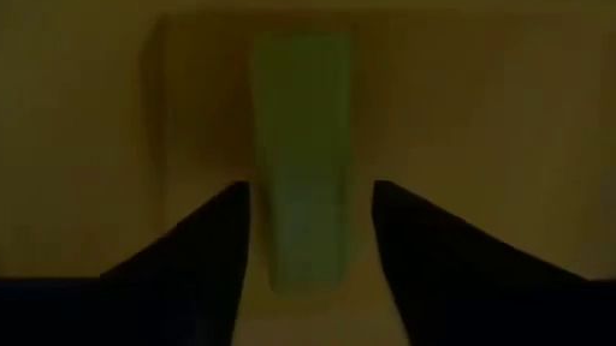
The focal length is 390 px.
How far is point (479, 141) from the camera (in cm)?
13.4
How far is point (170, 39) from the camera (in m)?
0.107
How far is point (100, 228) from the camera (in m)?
0.119
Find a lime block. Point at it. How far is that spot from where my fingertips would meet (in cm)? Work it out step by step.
Where the fingertips would meet: pixel (311, 203), depth ≈ 11.0 cm
Lime block: pixel (302, 156), depth ≈ 11.5 cm
Forward = object depth − fingertip depth = 11.5 − 11.0 = 0.5 cm
Right of the fingertips ≈ -0.2 cm
Down from the fingertips ≈ -1.3 cm
Straight-line distance = √(forward² + right² + down²) = √(0.5² + (-0.2)² + (-1.3)²) = 1.4 cm
